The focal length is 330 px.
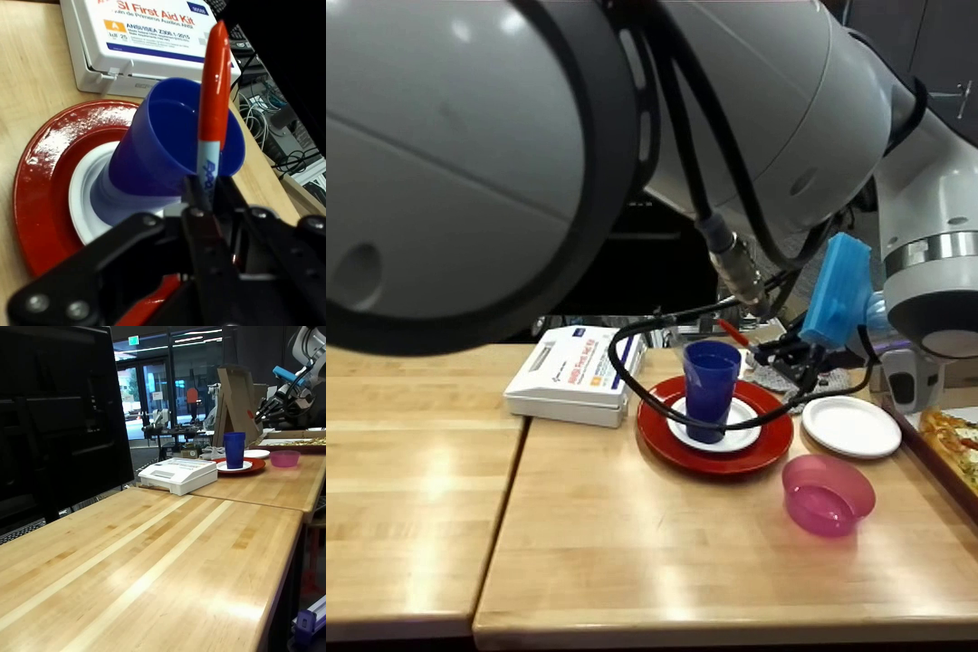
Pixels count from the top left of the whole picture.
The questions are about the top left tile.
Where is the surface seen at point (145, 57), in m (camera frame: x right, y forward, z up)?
(-0.020, 0.381, 0.121)

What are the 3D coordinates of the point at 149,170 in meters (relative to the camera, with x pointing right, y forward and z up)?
(-0.010, 0.242, -0.005)

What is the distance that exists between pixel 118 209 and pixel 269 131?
5.721 feet

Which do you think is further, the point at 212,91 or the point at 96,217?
the point at 96,217

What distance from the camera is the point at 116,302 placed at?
100 millimetres

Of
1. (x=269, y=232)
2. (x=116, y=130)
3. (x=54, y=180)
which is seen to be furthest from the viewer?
(x=116, y=130)

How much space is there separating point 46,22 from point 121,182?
272mm

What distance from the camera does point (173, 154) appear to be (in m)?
0.303

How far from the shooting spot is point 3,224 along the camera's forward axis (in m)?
0.293

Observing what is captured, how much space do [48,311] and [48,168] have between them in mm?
254

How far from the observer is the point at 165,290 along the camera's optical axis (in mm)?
326

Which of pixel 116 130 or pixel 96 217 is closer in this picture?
pixel 96 217

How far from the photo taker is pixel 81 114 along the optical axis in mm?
361

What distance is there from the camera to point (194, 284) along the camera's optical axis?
8.8 centimetres

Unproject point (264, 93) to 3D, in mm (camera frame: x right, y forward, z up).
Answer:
(632, 2095, 437)

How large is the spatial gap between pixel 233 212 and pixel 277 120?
74.86 inches

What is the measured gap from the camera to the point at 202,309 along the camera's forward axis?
7.4cm

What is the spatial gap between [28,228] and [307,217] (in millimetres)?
232

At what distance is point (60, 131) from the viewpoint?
1.111 feet

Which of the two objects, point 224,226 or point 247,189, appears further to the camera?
point 247,189

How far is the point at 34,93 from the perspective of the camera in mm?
372

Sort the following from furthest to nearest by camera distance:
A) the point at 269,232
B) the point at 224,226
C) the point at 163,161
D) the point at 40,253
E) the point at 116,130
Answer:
the point at 116,130, the point at 40,253, the point at 163,161, the point at 224,226, the point at 269,232

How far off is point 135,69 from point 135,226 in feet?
0.994
